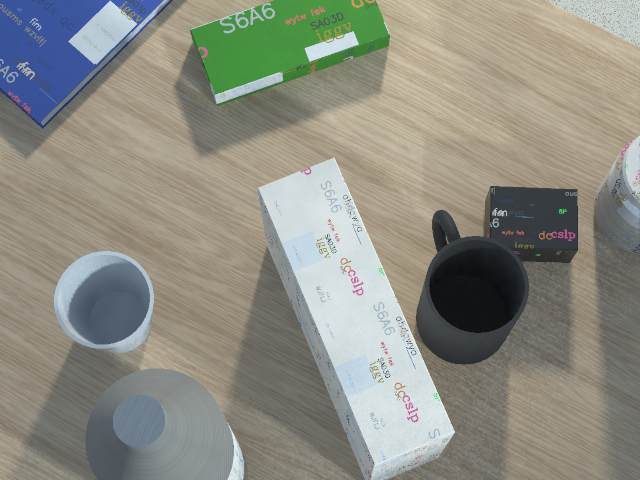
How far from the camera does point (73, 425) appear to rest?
111.6 cm

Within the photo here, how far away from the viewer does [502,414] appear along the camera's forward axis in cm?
111.6

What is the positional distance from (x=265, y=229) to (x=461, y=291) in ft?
0.561

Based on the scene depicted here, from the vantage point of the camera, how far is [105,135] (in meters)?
1.179

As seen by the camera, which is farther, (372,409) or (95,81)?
(95,81)

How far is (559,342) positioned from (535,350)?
2.1 cm

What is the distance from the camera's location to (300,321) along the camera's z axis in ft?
3.656

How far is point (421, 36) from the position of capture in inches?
47.26

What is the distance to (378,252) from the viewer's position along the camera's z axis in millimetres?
1151

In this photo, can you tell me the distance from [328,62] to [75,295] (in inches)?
11.37

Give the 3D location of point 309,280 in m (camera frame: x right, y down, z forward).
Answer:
(-0.007, 0.028, 0.982)

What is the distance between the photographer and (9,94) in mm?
1173

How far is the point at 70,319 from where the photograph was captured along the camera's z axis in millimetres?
1082

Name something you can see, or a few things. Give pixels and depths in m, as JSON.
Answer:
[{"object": "box", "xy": [534, 222], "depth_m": 1.113}]

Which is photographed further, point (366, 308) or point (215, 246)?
point (215, 246)

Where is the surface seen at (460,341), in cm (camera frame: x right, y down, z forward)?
(10.4, 7.5, 104.1)

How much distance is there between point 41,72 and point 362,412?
0.428 metres

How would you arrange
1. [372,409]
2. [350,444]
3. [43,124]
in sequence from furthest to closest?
1. [43,124]
2. [350,444]
3. [372,409]
